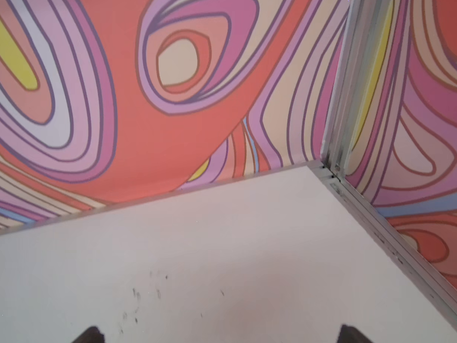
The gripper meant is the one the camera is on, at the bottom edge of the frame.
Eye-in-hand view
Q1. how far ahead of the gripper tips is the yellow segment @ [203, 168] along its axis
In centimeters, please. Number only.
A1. 36.2

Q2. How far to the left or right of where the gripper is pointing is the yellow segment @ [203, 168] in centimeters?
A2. left by 2.1

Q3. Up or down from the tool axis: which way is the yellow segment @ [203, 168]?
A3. down

